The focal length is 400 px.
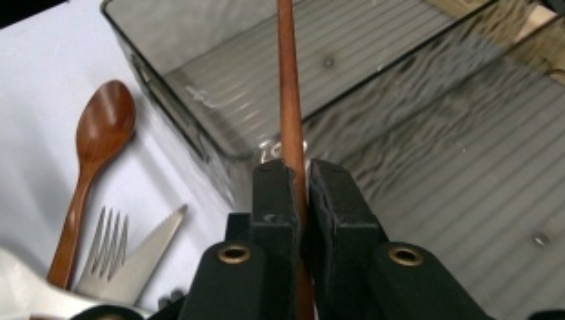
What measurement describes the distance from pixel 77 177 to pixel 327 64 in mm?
200

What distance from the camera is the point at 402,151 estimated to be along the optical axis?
216 millimetres

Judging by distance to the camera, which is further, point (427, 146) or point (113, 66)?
point (113, 66)

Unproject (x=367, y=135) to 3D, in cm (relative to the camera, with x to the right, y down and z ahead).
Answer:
(5.4, -1.6, 25.5)

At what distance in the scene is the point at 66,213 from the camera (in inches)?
9.69

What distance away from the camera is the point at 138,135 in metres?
0.28

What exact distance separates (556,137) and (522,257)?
9.3 cm

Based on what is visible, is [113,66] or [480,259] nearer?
[480,259]

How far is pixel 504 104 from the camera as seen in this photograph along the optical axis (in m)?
0.28

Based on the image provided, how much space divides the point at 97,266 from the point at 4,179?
0.11 m

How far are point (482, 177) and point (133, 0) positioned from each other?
0.816ft

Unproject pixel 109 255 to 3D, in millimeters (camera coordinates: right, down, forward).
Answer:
(-101, 56, 224)

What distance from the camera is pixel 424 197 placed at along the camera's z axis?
0.25 metres

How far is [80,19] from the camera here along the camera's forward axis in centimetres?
34.8

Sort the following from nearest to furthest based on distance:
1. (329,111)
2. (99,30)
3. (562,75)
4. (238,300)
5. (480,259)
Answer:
(238,300)
(329,111)
(480,259)
(562,75)
(99,30)

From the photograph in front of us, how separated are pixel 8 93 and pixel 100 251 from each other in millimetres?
174

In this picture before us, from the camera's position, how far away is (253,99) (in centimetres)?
29.2

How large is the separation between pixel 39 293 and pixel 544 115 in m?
0.33

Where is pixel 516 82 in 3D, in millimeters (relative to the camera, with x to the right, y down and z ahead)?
(150, -50, 262)

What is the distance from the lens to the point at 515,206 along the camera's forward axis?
0.24 meters

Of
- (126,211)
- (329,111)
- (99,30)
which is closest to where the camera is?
(329,111)

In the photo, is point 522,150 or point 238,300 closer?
point 238,300

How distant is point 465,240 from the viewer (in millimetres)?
231
